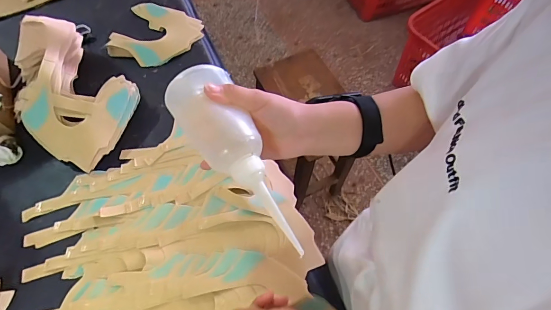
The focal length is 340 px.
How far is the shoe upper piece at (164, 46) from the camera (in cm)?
73.1
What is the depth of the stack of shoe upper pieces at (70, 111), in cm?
60.2
